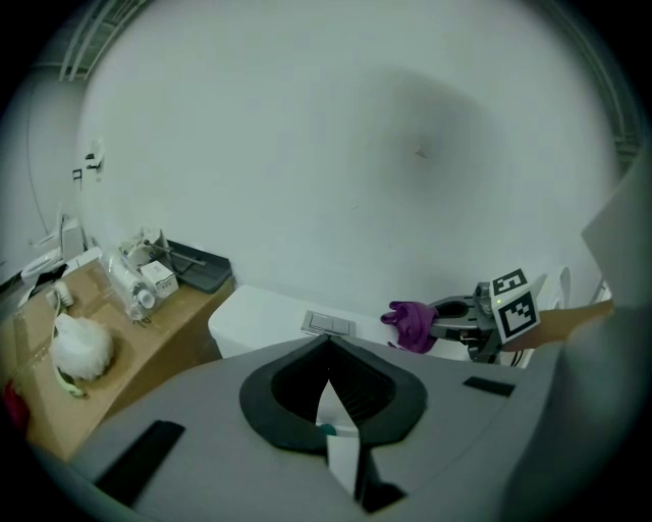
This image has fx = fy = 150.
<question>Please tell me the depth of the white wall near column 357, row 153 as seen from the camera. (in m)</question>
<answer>0.270 m, roughly.</answer>
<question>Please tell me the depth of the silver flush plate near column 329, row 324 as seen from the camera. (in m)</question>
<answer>0.250 m, roughly.</answer>
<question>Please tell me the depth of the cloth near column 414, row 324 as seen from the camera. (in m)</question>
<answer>0.222 m, roughly.</answer>
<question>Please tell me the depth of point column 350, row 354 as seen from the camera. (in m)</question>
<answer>0.079 m, roughly.</answer>
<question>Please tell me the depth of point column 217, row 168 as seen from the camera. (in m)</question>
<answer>0.308 m, roughly.</answer>
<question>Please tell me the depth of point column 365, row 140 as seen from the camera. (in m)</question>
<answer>0.257 m, roughly.</answer>
